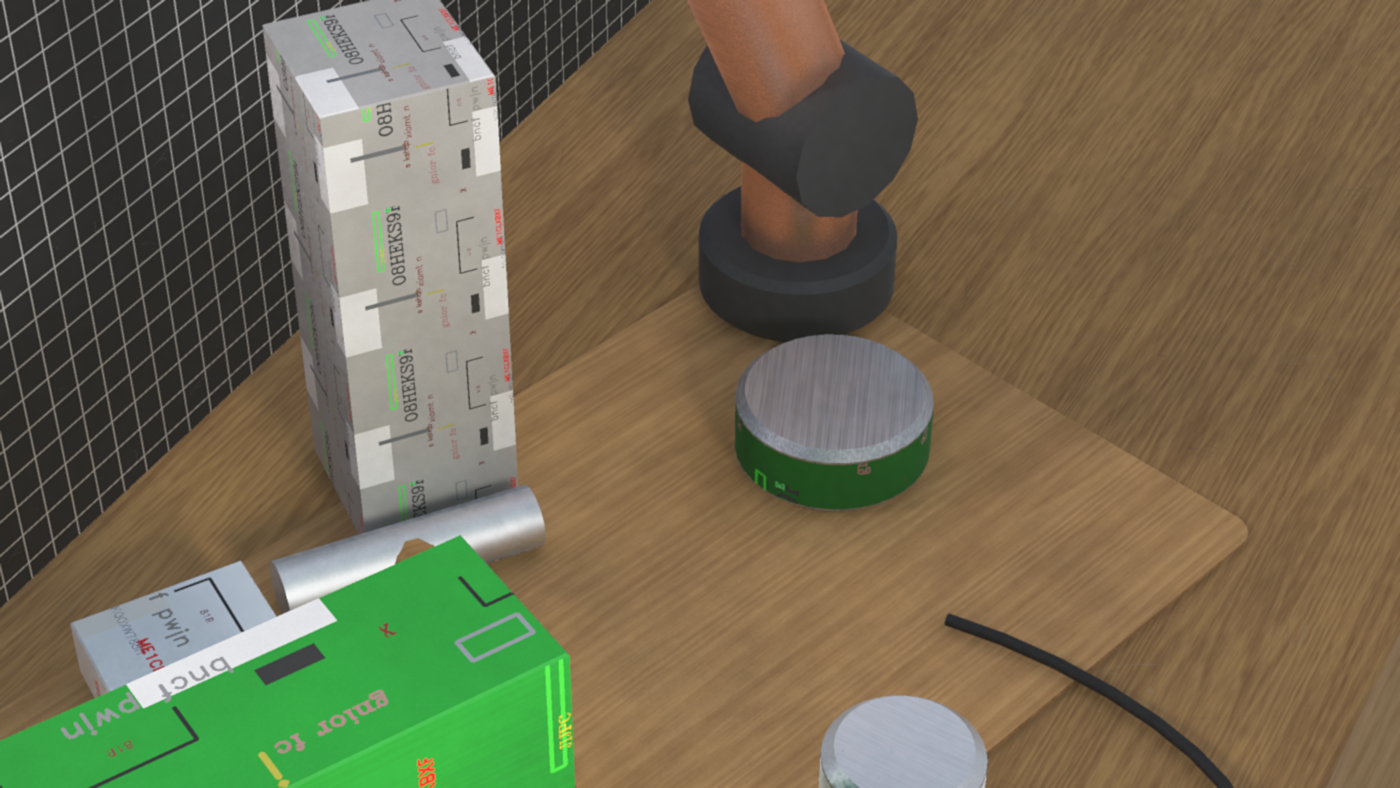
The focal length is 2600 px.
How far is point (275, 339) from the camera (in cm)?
165.3
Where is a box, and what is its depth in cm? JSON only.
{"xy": [396, 254], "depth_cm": 99.9}
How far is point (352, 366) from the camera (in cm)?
102.3
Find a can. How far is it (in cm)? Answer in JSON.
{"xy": [833, 423], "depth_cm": 109.6}
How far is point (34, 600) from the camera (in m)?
1.066
